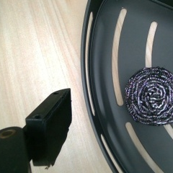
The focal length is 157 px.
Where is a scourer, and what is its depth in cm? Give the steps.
Position in the image: (153, 94)
Opposite edges: (153, 67), (153, 125)
Size in pixels = 125 - 67 = 58 px
True size ≈ 5.6 cm
Distance = focal length · true size / size in pixels = 157 · 5.6 / 58 = 15.2 cm
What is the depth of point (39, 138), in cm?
6.5
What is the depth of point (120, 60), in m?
0.190
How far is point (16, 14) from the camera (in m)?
0.203
